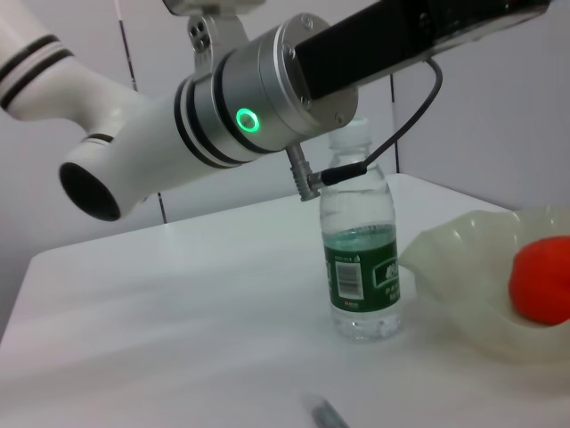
From the viewpoint of this photo, the bottle at (361, 259) is 414 mm away.
The orange at (541, 279) has a depth from the camera of 414 mm.
From the bottle at (361, 259) to the fruit plate at (454, 285) it is 115 mm.
